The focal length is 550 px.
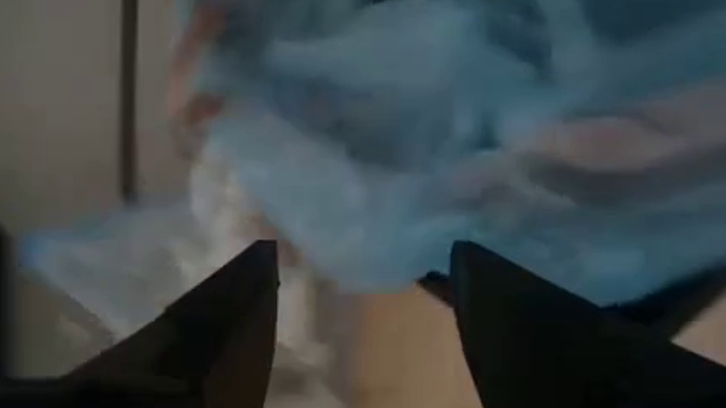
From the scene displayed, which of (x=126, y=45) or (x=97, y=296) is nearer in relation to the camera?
(x=97, y=296)

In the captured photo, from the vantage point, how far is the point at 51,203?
1.745 m

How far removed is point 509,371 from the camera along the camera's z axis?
0.282 ft

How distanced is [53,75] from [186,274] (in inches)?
66.87

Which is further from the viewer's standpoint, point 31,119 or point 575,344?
point 31,119

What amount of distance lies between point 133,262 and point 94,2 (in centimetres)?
163.8

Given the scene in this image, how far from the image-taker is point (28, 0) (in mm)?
1882

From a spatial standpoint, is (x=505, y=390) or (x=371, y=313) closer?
(x=505, y=390)

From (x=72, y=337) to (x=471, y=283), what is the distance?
1.865 m

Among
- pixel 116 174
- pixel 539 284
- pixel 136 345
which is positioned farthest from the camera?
pixel 116 174

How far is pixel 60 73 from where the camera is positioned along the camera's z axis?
1789mm

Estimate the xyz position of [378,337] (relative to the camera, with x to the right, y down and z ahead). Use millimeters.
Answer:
(11, 107, 455)

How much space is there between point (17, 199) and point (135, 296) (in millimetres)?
1656

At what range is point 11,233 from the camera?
1.796m

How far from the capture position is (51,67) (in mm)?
1806

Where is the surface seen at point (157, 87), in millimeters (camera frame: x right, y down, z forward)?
(-633, -357, 1629)

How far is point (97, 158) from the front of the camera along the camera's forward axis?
169.1 cm

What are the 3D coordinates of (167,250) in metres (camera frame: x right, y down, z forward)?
(-0.181, 0.043, 0.499)

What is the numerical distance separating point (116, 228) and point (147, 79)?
1311mm

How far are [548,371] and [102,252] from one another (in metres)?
0.470

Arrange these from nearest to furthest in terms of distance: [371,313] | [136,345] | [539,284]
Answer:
[136,345], [539,284], [371,313]

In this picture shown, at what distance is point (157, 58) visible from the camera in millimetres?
1640

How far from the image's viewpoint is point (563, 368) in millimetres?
71
